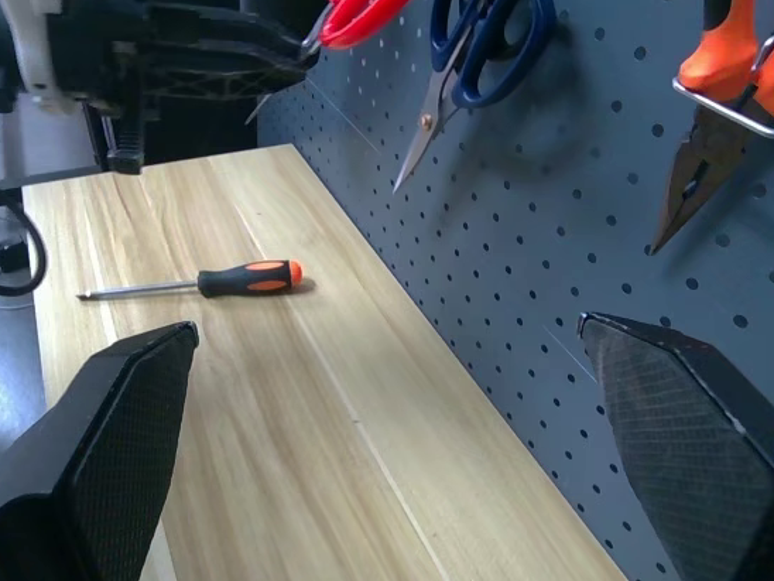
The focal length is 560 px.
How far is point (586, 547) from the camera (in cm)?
33.2
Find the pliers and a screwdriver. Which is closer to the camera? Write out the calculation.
Pliers: at (743, 81), depth ≈ 17.7 cm
Screwdriver: at (253, 279), depth ≈ 45.4 cm
Compare the depths: 17.7 < 45.4
Closer to the camera: pliers
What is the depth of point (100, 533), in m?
0.066
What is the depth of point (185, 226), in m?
0.533
